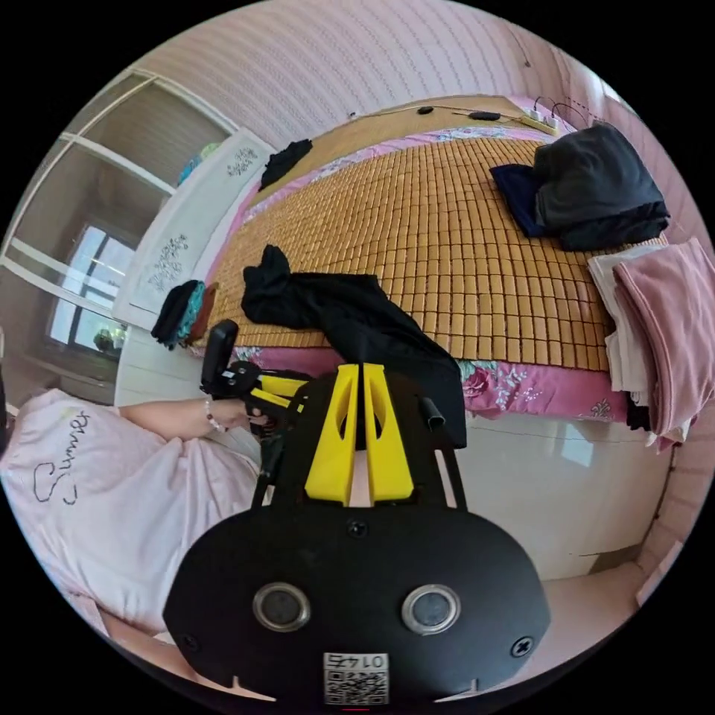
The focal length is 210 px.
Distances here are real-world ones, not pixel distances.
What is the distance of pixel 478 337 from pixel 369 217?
454 millimetres

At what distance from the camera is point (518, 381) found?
10.68 inches

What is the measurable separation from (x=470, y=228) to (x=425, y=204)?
155 millimetres

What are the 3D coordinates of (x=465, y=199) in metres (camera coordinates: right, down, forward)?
(0.260, -0.399, 0.375)

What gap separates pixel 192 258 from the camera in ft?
3.357

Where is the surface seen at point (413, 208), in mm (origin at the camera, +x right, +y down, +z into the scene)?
(140, -396, 437)

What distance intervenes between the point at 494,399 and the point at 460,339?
0.372ft

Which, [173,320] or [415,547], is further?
[173,320]

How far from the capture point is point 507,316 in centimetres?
29.2

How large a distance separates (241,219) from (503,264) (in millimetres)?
1575

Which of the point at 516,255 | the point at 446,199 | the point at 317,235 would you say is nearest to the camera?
the point at 516,255

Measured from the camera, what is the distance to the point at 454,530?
42 millimetres

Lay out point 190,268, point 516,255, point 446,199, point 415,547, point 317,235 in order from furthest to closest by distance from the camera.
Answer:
point 190,268, point 317,235, point 446,199, point 516,255, point 415,547

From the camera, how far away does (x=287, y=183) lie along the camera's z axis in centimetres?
92.5

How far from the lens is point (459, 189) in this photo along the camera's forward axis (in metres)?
0.387

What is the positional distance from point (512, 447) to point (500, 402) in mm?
647

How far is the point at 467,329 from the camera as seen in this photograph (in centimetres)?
32.3

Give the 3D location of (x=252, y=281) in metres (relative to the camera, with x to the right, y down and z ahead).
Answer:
(-0.387, -0.307, 0.679)

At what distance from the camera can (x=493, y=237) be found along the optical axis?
325mm

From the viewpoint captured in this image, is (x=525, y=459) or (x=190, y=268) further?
(x=190, y=268)

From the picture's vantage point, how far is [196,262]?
105.1cm

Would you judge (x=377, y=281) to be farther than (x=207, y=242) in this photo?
No

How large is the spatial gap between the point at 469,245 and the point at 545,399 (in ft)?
1.045
